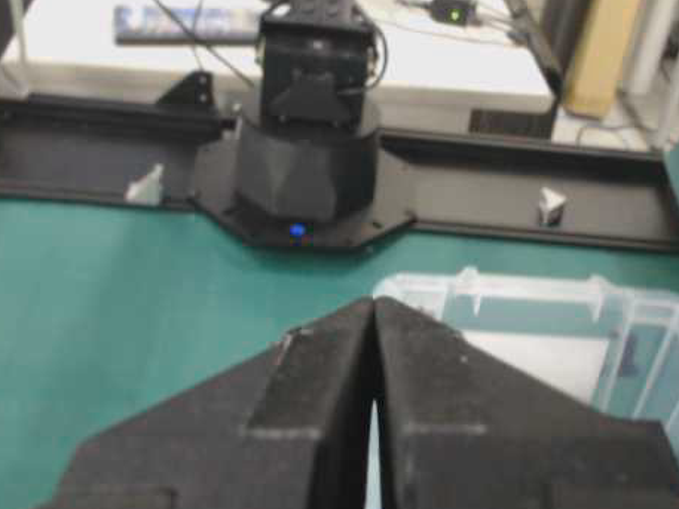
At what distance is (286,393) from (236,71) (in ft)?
3.245

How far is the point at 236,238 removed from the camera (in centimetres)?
83.5

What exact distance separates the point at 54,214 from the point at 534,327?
470mm

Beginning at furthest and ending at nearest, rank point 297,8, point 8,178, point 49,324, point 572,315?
point 8,178 > point 297,8 > point 49,324 > point 572,315

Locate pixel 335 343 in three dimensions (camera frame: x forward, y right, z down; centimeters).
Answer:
(12.4, -0.1, 1.2)

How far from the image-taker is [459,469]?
82mm

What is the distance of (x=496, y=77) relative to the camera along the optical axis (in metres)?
1.207

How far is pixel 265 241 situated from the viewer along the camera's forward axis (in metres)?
0.791

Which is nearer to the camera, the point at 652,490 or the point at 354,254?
the point at 652,490

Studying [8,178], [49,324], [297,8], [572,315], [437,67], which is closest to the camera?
[572,315]

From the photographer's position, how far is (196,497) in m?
0.080

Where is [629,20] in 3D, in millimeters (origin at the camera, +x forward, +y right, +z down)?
(2454, 740, -600)

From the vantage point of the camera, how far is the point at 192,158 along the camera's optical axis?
0.936m

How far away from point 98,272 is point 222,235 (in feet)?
0.369

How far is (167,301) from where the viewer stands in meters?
0.757

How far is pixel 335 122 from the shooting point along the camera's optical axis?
2.643 feet

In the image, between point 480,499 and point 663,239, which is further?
point 663,239

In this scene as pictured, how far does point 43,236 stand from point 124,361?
0.174m

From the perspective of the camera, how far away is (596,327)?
21.34 inches

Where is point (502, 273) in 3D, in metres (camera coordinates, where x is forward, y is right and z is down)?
(0.830, 0.141, 0.017)

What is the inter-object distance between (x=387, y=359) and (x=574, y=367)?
1.502ft

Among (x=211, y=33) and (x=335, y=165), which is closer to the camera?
(x=335, y=165)
